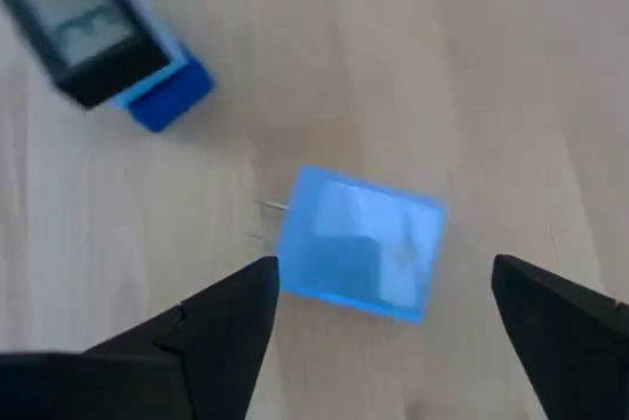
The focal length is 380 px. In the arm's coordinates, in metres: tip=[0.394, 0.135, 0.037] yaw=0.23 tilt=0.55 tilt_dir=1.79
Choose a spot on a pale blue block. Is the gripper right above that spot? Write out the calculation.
Pale blue block: pixel (358, 249)
Spot straight below the gripper: (385, 276)
Gap right in the image ~ -0.009 m
Gap up in the image ~ 0.008 m
Image right, in the arm's axes = (cos(yaw), sin(yaw)) = (cos(0.23), sin(0.23)) = (0.974, 0.228)
Image up, in the arm's axes = (-sin(yaw), cos(yaw)) = (-0.228, 0.974)
Move = gap right * image right + gap up * image up = -0.009 * (0.974, 0.228) + 0.008 * (-0.228, 0.974) = (-0.011, 0.006) m
Target = tip + move = (0.394, 0.135) + (-0.011, 0.006) = (0.383, 0.141) m
Length of the move = sqrt((-0.011)**2 + 0.006**2) = 0.013 m
Lined up (within 0.02 m)? 0.013 < 0.02, so yes
